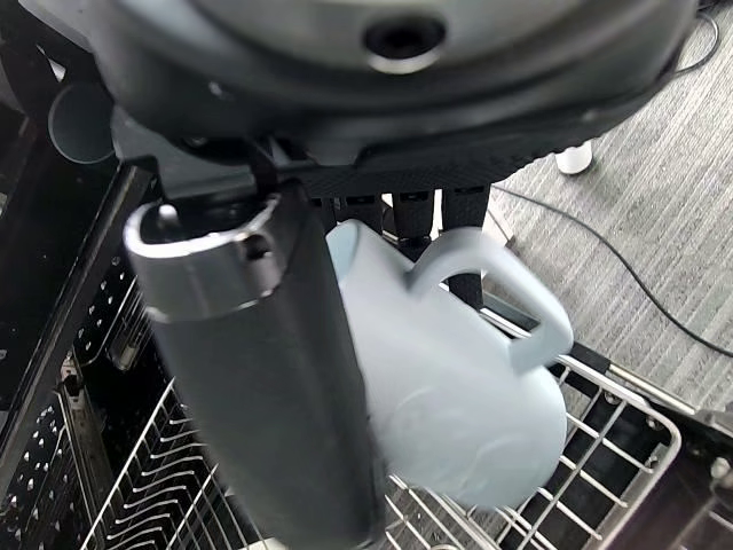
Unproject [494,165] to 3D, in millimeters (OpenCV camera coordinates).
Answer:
(29, -27, 79)

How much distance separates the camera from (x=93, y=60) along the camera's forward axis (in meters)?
0.180

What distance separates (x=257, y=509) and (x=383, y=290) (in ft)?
0.202

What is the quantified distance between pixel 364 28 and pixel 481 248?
69mm

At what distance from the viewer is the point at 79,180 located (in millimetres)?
206

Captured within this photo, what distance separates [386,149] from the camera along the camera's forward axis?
0.186 ft

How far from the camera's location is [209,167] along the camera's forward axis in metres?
0.058

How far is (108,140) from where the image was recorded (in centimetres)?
20.4

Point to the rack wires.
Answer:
(596, 460)

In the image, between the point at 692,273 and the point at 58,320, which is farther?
the point at 692,273

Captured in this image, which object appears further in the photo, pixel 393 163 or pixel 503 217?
pixel 503 217

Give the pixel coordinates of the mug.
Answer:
[458, 401]

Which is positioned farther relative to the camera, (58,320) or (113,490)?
(113,490)

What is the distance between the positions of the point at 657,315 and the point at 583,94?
0.646m

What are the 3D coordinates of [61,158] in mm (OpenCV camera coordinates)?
(-172, -71, 194)

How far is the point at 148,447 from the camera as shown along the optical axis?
0.351 meters

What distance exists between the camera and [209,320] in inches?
2.29

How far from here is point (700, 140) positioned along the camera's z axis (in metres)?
0.563

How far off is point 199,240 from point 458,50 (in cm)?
4.6
